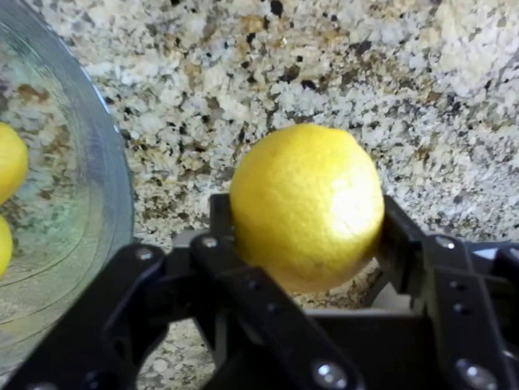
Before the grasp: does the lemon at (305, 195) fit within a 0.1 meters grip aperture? yep
